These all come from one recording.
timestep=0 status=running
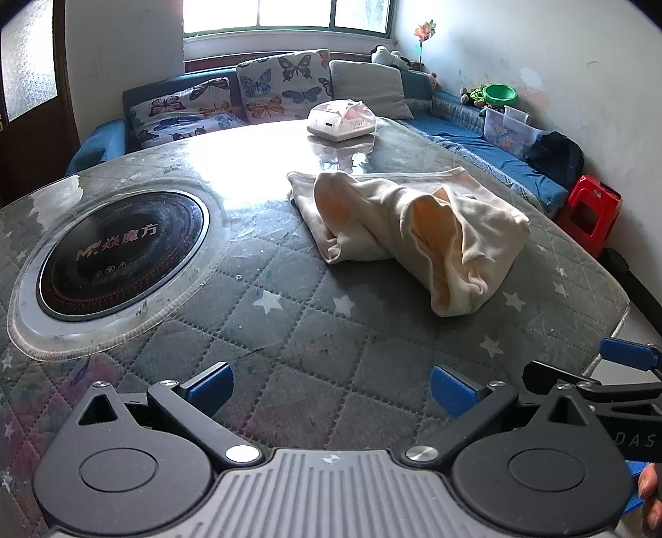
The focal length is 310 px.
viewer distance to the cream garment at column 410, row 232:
23.2cm.
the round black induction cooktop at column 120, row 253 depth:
27.7cm.
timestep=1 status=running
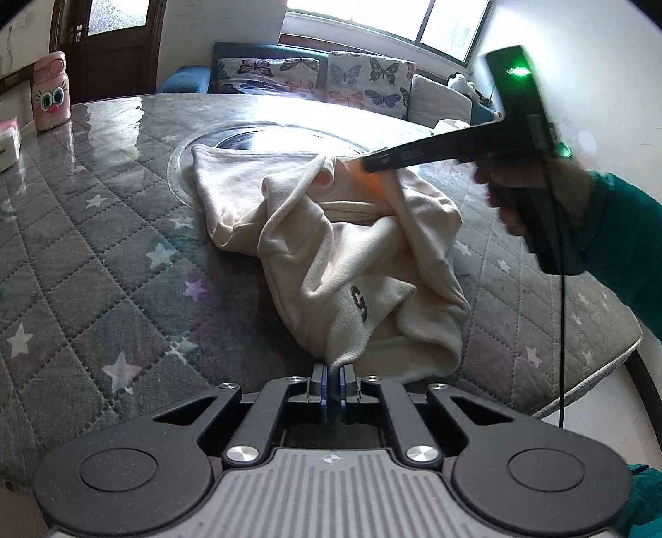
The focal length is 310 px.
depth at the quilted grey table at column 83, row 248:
18.5cm.
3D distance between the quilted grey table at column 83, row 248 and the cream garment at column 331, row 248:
19.9cm.
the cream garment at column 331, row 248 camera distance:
18.6cm.
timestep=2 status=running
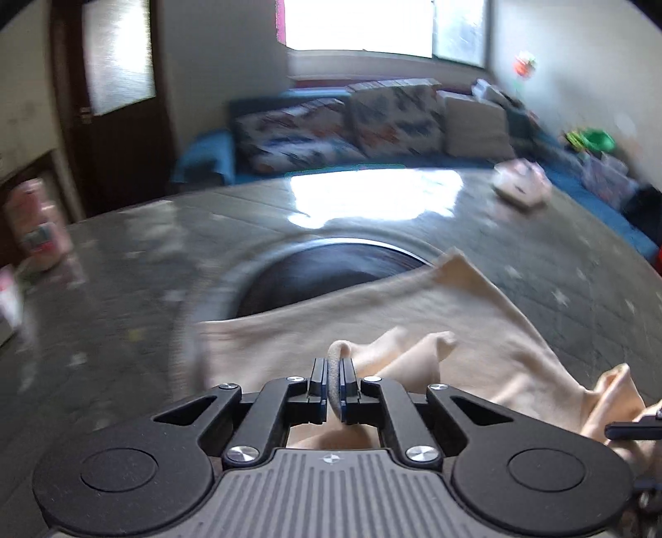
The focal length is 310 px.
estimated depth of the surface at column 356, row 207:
43.4cm.
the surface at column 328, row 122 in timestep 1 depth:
50.2cm.
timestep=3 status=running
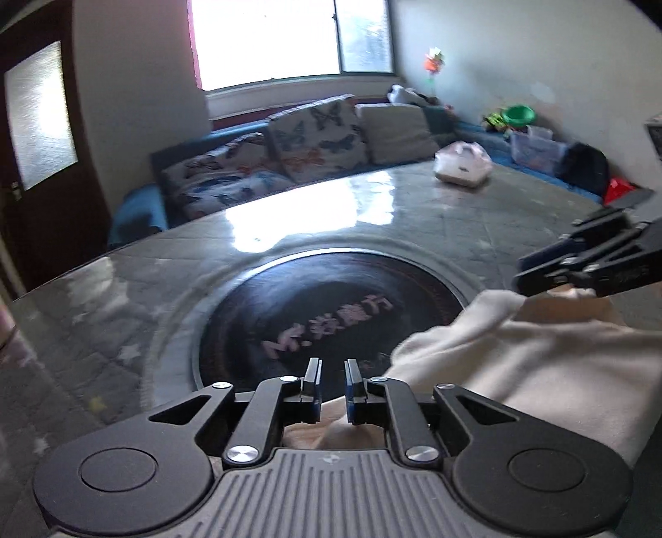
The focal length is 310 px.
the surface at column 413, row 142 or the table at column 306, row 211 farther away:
The surface at column 413, row 142.
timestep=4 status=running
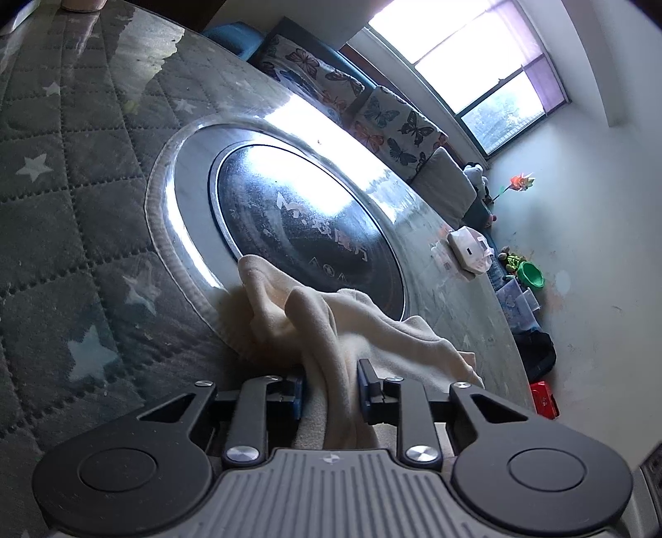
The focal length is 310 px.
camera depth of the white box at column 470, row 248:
57.9cm.
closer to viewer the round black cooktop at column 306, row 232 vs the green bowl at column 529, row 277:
The round black cooktop.
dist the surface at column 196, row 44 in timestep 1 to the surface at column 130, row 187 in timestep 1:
184.7cm.
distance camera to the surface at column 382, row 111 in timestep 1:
172.7cm.
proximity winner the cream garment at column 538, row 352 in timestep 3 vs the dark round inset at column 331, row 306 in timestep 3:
The cream garment.
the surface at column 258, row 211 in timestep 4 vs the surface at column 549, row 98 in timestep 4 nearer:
The surface at column 258, row 211 in timestep 4.
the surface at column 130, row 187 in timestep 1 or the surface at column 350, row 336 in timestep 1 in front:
The surface at column 350, row 336 in timestep 1.
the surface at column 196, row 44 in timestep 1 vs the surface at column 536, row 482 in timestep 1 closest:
The surface at column 536, row 482 in timestep 1.
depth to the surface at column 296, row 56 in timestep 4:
127.4cm.
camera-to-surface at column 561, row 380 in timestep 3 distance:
14.2cm.
